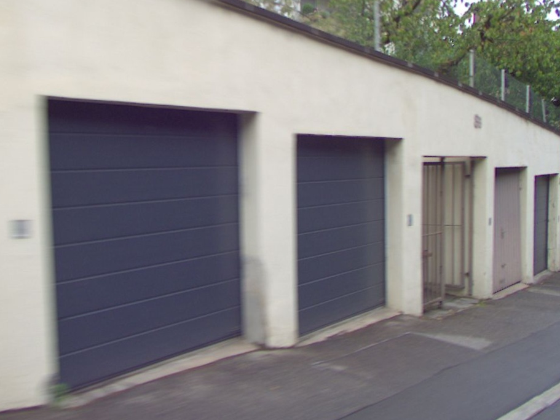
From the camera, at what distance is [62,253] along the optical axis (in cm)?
451

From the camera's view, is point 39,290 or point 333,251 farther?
point 333,251

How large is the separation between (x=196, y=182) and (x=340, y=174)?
252cm

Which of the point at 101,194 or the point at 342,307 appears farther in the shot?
the point at 342,307

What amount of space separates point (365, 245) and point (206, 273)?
2.98m

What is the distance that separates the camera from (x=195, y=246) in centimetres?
578

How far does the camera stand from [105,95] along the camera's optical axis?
466 centimetres

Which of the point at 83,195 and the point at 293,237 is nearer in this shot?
the point at 83,195

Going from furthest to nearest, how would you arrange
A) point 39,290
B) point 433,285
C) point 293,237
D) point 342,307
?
point 433,285, point 342,307, point 293,237, point 39,290

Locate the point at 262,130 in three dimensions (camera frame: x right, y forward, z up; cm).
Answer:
(-19, 622, 78)

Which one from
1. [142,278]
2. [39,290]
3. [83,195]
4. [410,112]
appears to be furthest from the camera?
[410,112]

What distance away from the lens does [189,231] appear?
5.72 metres

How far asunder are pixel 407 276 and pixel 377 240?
24.9 inches

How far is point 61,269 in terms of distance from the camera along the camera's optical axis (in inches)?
178

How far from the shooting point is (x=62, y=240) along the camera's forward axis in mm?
4507

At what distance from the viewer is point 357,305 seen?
8218 millimetres

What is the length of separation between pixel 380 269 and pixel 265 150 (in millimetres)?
3175

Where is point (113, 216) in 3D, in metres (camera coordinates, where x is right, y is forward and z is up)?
(-1.39, 4.97, -0.06)

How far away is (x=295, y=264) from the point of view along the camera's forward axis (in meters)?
6.71

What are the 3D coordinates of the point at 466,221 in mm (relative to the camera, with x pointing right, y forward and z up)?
(3108, 11197, -185)

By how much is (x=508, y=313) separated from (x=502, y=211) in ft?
9.91

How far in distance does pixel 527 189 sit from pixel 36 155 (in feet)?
37.3

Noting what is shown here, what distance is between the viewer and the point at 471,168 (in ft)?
36.8
